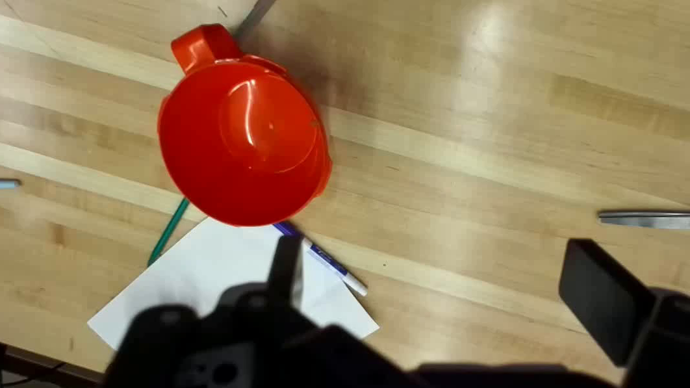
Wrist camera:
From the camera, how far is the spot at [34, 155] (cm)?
50.0 centimetres
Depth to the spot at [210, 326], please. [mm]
111 millimetres
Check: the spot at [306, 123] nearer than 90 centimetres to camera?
yes
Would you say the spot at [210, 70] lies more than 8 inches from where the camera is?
yes
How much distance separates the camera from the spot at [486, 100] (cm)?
41.5 centimetres
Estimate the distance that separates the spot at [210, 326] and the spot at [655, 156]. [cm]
43.0 centimetres
